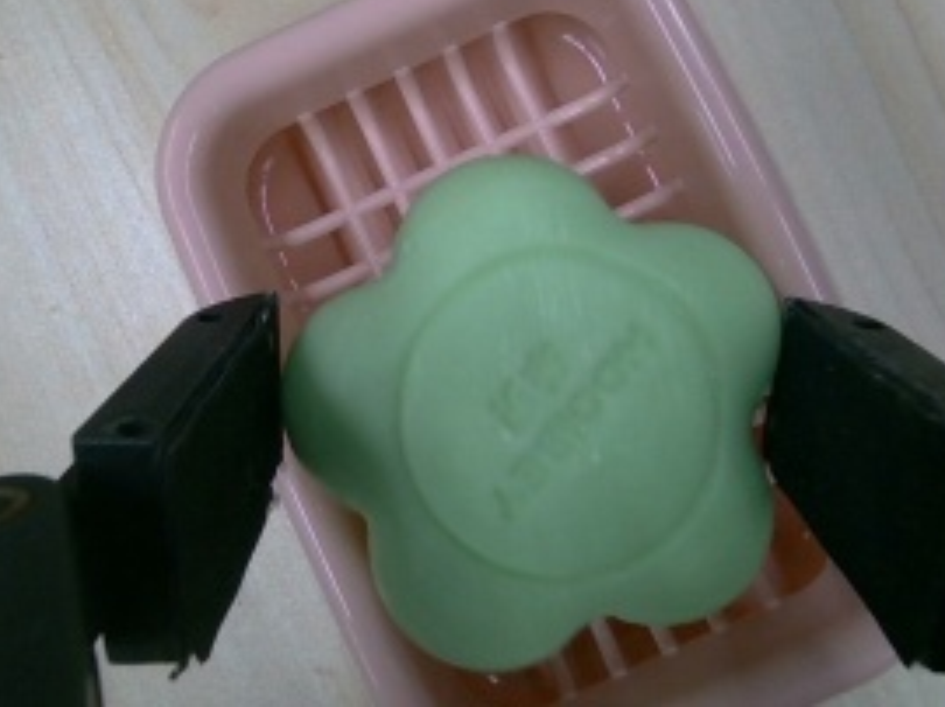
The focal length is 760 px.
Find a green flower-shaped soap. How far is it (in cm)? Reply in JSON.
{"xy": [526, 383], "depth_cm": 9.0}
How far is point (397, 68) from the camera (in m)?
0.119
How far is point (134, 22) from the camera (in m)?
0.151
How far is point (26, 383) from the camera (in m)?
0.148
